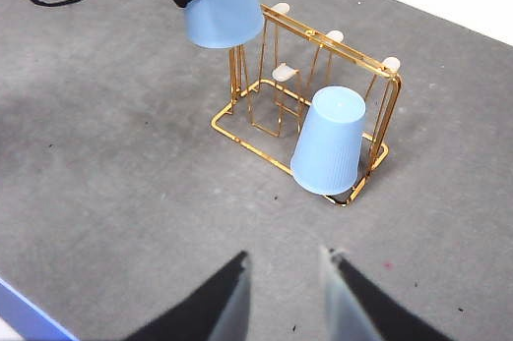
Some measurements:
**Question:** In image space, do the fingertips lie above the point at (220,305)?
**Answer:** yes

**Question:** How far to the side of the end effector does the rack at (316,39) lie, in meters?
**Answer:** 0.025 meters to the right

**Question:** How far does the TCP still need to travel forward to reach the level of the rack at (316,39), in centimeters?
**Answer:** 38.3 centimeters

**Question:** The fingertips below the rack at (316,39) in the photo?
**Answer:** yes

